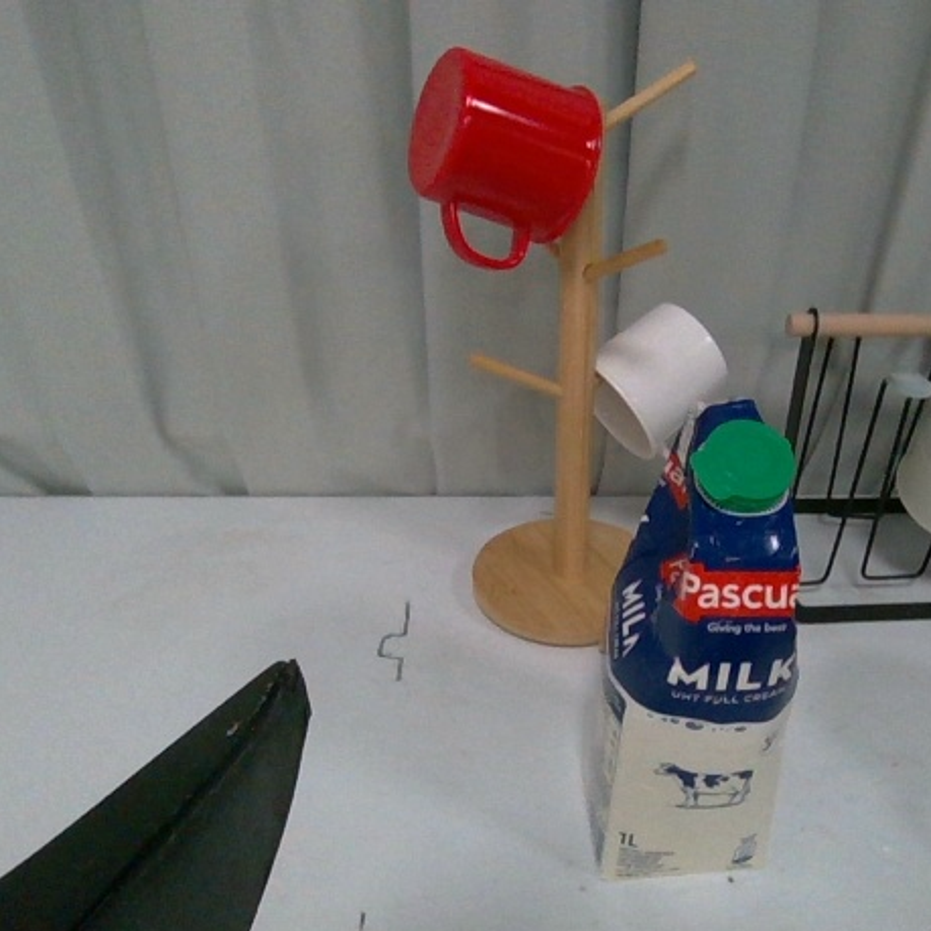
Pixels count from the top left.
check: width of the red mug < 0.04 m? -> nope
i need the depth for the red mug
(in meters) -> approximately 0.352 m
